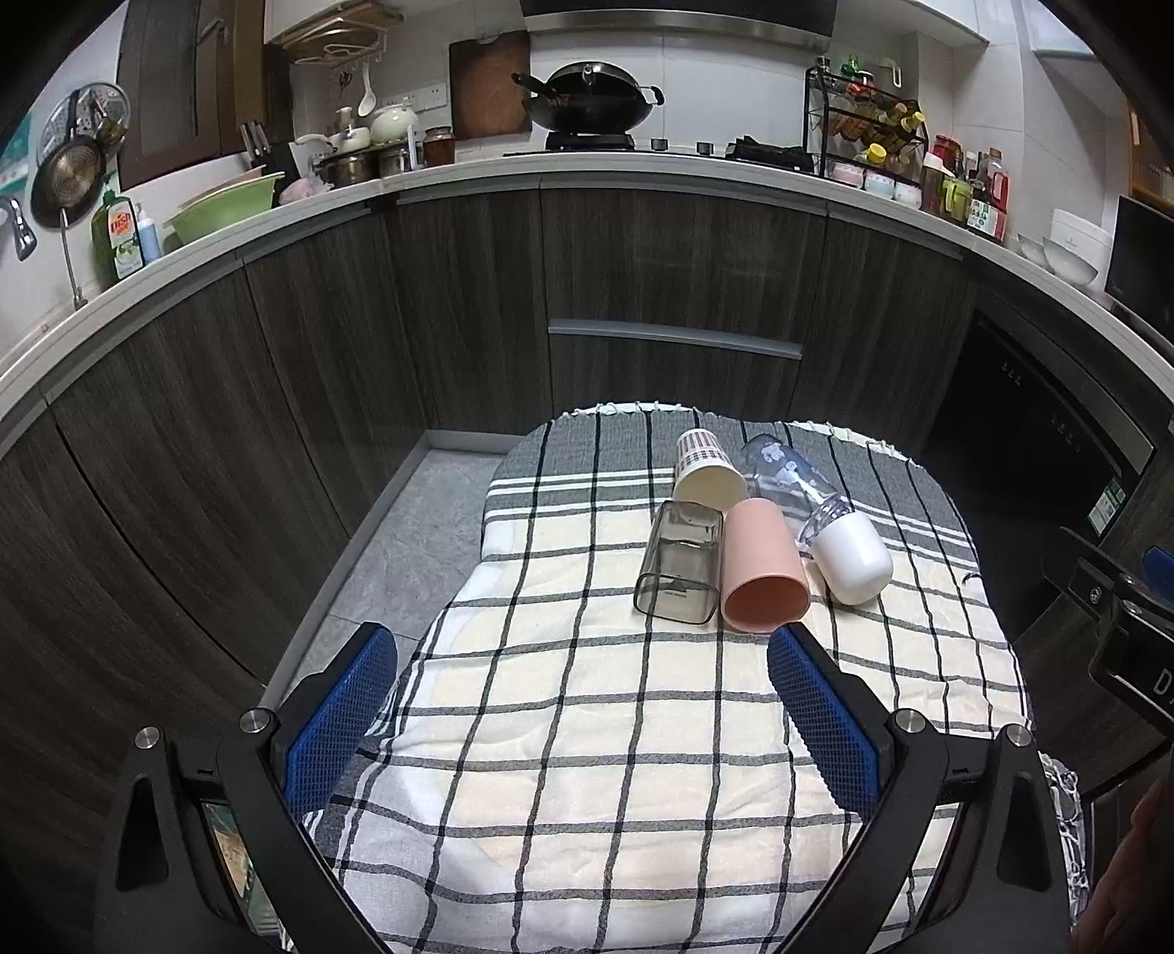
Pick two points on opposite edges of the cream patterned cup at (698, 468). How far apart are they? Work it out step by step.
Physical size ~ 6.3 cm
Endpoints: (676, 466), (741, 473)
Size in the image = sqrt((741 - 676)**2 + (473 - 466)**2) = 65 px
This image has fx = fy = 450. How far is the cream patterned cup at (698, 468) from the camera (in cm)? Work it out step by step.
Distance = focal length * physical size / size in the image = 450 * 6.3 / 65 = 43.6 cm
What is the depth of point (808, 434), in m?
0.56
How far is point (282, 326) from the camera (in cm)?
64.0
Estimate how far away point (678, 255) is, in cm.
82.6
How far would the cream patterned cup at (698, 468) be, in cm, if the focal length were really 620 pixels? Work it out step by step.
Distance = focal length * physical size / size in the image = 620 * 6.3 / 65 = 60.1 cm
